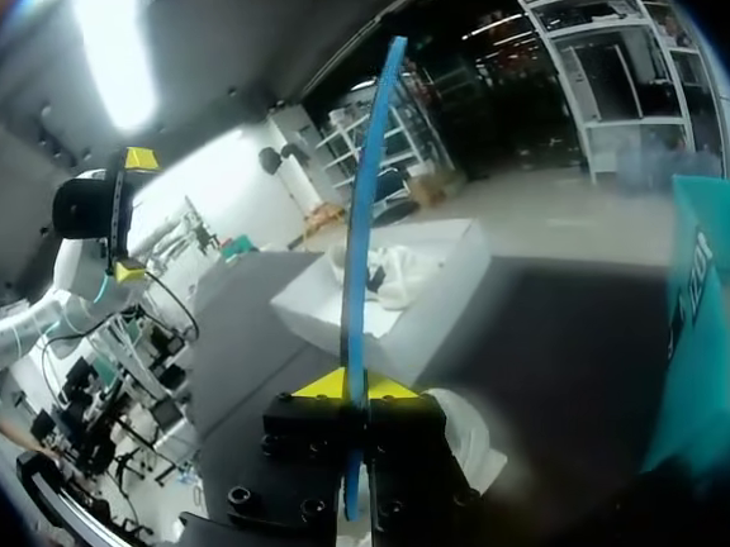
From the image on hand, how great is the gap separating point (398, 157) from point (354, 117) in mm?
1123

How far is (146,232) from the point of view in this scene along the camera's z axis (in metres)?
1.12

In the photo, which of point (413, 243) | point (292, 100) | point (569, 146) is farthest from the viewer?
point (292, 100)

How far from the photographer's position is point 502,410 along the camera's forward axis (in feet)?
0.78

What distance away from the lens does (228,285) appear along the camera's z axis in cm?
157.0

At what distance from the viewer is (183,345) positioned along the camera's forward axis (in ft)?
8.68

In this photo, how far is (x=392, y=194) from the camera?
73.18 inches

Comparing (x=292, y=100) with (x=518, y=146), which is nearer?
(x=518, y=146)

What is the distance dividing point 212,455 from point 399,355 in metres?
0.43

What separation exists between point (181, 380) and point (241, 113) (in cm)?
451.0

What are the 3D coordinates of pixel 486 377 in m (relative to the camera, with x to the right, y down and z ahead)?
(0.148, 0.128, 0.286)

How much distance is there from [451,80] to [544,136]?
5.898 feet

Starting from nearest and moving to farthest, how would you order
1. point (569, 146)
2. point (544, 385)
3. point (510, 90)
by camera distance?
point (544, 385)
point (569, 146)
point (510, 90)

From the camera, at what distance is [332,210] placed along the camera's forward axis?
4.87 meters

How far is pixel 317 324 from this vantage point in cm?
42.8

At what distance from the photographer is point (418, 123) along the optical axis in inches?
115.90

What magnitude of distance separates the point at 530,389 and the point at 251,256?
2.15m

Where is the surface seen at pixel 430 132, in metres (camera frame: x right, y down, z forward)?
(0.834, -1.787, 2.993)

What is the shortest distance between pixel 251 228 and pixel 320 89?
2975 mm

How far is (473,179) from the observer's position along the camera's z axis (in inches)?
132.05

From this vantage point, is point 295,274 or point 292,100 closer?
point 295,274

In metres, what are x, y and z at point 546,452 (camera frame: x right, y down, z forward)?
(0.176, 0.172, 0.168)
